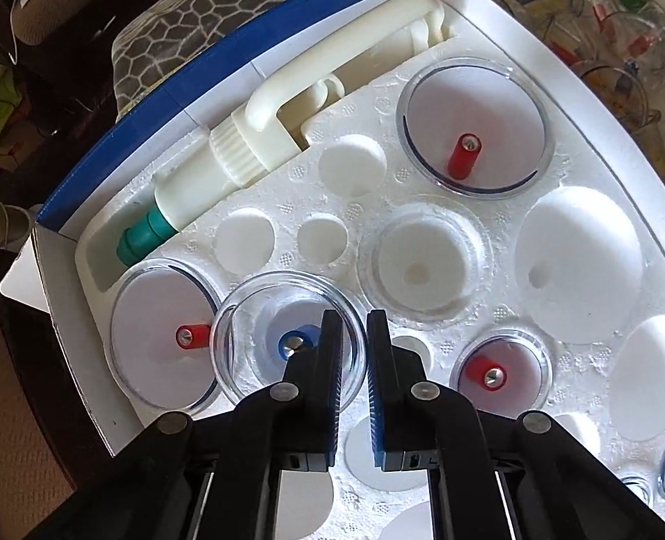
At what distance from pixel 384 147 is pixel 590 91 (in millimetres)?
97

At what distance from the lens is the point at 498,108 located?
0.467 ft

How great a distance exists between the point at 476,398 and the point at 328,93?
14.6 cm

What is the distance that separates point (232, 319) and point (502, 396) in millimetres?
119

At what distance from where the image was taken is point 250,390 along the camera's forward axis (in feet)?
0.483

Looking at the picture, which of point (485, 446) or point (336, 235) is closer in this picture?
point (485, 446)

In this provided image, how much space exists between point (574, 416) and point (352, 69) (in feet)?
0.611

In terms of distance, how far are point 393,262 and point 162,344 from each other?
4.72 inches

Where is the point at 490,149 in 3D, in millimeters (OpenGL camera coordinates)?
(70, 53, -142)

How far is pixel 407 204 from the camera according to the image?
0.473 feet

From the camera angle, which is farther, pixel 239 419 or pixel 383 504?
pixel 383 504

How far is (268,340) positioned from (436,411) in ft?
0.292

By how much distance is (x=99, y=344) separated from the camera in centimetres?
15.9

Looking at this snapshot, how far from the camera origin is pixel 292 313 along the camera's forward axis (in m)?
0.149

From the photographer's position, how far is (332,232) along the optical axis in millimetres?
148

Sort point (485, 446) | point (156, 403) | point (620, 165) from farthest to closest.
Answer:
point (156, 403), point (620, 165), point (485, 446)

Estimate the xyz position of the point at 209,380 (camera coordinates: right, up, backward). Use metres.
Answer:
(-0.056, -0.051, -0.152)

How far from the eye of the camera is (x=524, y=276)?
0.133m

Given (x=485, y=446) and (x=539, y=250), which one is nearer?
(x=485, y=446)

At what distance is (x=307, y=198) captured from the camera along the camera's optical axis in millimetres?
151

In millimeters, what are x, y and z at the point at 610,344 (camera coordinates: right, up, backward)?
(121, -36, -122)

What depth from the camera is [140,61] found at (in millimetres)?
279

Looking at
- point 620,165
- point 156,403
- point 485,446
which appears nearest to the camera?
point 485,446
